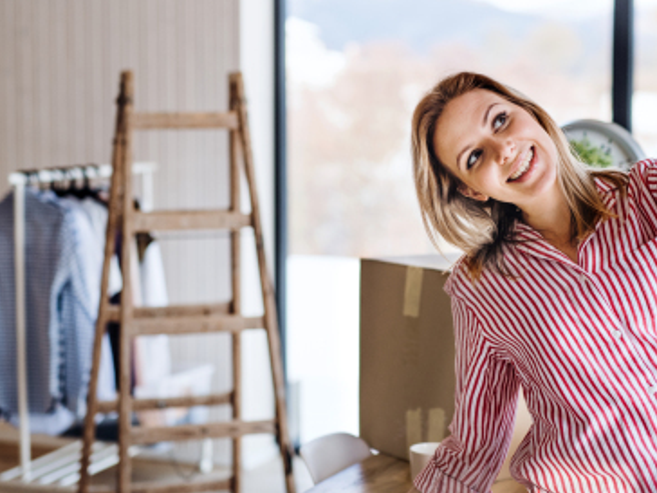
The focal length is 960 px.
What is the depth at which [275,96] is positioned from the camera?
13.1ft

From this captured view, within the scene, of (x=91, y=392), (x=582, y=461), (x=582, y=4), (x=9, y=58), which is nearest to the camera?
(x=582, y=461)

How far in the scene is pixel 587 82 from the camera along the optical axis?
356cm

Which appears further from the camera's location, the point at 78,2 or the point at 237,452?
the point at 78,2

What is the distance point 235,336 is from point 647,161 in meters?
2.10

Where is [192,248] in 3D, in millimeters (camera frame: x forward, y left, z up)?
(3937, 550, -6)

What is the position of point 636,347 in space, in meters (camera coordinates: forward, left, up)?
(1.14, -0.37, -0.12)

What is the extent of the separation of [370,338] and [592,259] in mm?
609

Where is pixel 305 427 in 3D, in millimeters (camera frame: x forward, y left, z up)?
(4106, 93, -758)

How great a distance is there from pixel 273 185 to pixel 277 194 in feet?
0.13

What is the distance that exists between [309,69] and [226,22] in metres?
0.41

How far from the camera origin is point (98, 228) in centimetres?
349

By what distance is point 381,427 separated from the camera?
1.73 metres

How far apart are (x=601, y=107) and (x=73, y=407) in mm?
2204

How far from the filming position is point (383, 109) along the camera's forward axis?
3.88 meters

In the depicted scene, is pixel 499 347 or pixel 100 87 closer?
pixel 499 347

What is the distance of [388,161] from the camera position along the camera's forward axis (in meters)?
3.89

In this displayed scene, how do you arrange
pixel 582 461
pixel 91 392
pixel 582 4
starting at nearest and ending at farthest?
pixel 582 461, pixel 91 392, pixel 582 4

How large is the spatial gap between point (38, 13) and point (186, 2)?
2.32 feet

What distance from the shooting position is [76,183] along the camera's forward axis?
151 inches

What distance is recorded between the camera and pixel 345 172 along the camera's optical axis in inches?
156

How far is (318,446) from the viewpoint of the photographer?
1.67 metres
